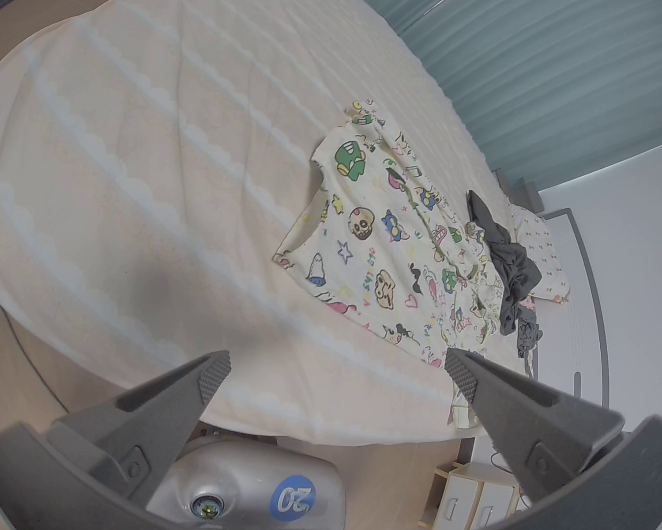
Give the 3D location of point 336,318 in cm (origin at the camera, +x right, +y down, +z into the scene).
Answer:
(0.5, 5.3, 22.6)

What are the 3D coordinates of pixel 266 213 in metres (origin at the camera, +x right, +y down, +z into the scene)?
(-0.060, -0.047, 0.202)

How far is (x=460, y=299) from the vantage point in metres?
0.42

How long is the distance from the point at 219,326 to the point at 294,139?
0.699ft

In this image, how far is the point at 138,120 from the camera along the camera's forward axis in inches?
5.20

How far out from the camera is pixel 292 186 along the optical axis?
22.8 centimetres

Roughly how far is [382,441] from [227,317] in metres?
0.26

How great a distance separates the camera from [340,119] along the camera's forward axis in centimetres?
31.0

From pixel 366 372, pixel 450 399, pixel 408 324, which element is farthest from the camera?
pixel 450 399

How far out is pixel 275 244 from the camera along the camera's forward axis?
20.2cm

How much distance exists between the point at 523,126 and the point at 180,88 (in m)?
1.94

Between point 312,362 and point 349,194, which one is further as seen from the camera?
point 349,194

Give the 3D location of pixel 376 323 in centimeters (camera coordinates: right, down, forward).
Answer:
(5.2, 6.8, 25.9)

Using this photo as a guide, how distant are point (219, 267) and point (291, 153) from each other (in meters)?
0.15

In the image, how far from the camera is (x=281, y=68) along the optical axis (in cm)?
25.2

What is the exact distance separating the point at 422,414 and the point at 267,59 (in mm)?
553

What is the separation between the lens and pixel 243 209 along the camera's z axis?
0.617ft

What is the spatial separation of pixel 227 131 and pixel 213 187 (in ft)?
0.21

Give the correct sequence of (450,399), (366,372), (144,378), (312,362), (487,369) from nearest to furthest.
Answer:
(487,369)
(144,378)
(312,362)
(366,372)
(450,399)

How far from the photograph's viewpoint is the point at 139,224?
0.433ft

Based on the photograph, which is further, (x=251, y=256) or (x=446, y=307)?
(x=446, y=307)

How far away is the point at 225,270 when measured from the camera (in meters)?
0.17
